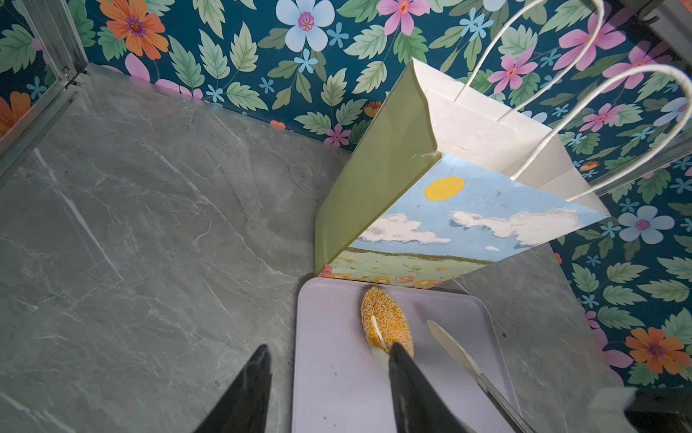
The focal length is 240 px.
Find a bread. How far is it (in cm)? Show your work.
Location: (386, 322)
Edge pixels: (363, 329), (405, 318)
Apparent size = sqrt((405 - 363)**2 + (329 - 318)**2) = 43 px
Actual size ~ 6.3 cm
Distance = focal length * actual size / apparent size = 240 * 6.3 / 43 = 35.2 cm
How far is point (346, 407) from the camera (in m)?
0.307
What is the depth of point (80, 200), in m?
0.303
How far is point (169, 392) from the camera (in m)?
0.254
